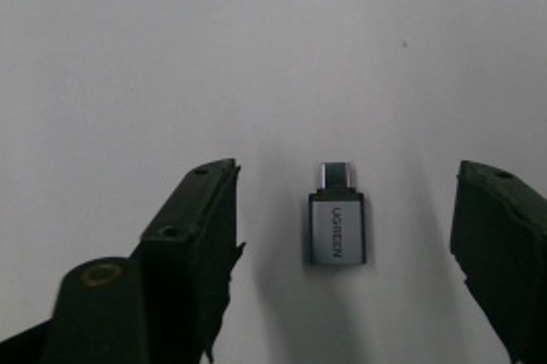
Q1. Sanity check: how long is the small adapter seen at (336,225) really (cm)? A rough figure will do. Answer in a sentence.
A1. The actual length of the small adapter seen at (336,225) is close to 3 centimetres.

